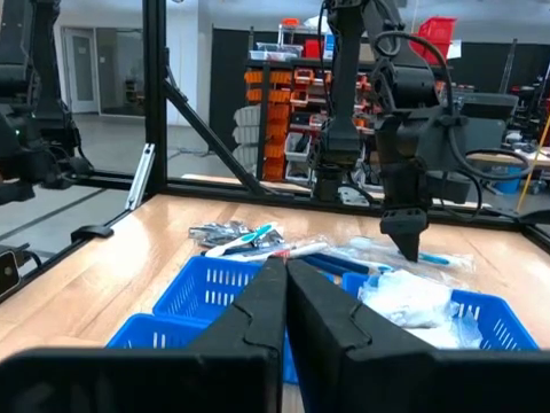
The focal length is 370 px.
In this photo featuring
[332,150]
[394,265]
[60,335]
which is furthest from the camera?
[332,150]

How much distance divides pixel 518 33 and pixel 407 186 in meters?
4.351

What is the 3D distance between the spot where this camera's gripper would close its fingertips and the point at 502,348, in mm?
325

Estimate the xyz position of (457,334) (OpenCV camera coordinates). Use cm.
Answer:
(14.4, 10.1, 30.4)

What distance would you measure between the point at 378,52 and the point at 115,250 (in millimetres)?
466

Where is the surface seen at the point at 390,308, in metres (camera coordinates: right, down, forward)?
(0.096, 0.085, 0.319)

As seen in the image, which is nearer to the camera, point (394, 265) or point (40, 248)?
point (394, 265)

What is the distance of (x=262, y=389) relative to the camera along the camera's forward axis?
1.37 inches

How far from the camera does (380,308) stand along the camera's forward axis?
322mm

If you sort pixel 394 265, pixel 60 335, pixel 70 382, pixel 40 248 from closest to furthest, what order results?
1. pixel 70 382
2. pixel 60 335
3. pixel 394 265
4. pixel 40 248

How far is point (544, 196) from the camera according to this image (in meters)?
3.786

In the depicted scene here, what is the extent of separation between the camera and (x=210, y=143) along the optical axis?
28.66 inches

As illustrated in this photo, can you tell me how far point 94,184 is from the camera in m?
0.780

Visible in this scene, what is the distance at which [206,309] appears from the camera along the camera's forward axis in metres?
0.397

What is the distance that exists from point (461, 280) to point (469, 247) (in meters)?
0.135

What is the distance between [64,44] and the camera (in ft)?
13.867

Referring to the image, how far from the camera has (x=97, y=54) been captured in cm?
433.1

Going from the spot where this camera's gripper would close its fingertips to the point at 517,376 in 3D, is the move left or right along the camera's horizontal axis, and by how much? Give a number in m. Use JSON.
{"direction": "right", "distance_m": 0.021}

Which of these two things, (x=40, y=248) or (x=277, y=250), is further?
(x=40, y=248)

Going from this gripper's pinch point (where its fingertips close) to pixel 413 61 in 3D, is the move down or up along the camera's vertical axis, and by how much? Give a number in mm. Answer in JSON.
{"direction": "up", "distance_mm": 218}

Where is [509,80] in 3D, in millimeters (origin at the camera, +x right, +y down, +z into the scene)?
(2310, -1244, 3821)

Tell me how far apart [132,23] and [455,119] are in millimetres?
4813

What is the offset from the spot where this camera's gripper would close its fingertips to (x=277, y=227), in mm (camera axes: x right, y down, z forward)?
(1, 18, 538)

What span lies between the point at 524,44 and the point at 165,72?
428.5 cm

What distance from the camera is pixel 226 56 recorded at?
3967 mm

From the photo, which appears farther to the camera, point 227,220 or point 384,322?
point 227,220

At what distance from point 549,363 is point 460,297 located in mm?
381
